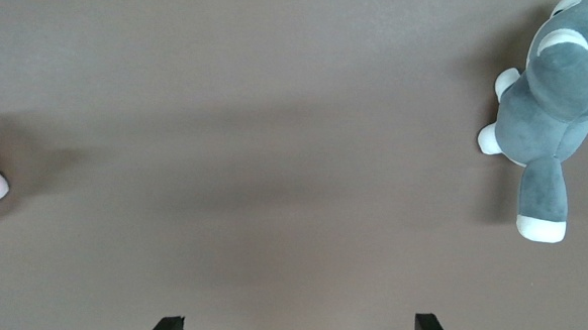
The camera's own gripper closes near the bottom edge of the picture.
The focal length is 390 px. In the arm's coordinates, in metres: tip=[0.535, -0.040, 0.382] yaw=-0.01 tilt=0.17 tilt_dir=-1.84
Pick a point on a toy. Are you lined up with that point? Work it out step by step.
Toy: at (587, 56)
Spot straight below the gripper: (326, 144)
Offset right in the picture ~ 0.242 m
Offset up in the picture ~ 0.110 m
Picture right, in the arm's axes = (cos(yaw), sin(yaw)) = (cos(-0.01), sin(-0.01)) = (1.000, -0.010)
Picture up, in the arm's axes = (-sin(yaw), cos(yaw)) = (0.010, 1.000)
Move = offset right * picture right + offset up * picture up = 0.242 * (1.000, -0.010) + 0.110 * (0.010, 1.000) = (0.243, 0.108) m
New position = tip + move = (0.535, -0.040) + (0.243, 0.108) = (0.778, 0.068) m
Distance to move = sqrt(0.243**2 + 0.108**2) = 0.266 m
Lined up (within 0.02 m)? 0.266 >= 0.02, so no
